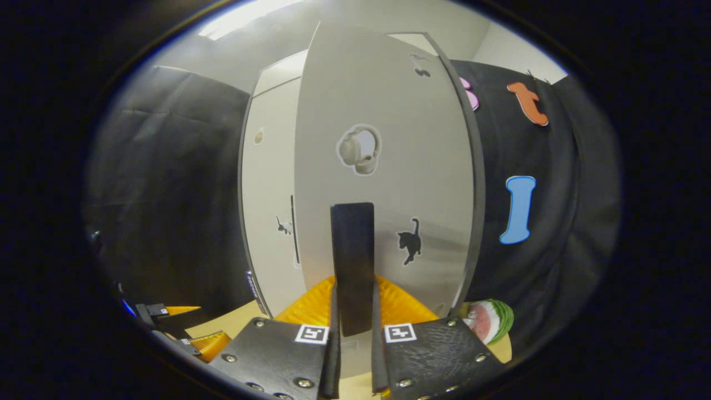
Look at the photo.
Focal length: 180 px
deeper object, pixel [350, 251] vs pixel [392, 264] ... pixel [392, 264]
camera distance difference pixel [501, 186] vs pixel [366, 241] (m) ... 0.30
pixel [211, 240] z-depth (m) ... 0.39
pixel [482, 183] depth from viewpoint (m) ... 0.18
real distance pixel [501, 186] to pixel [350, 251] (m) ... 0.58
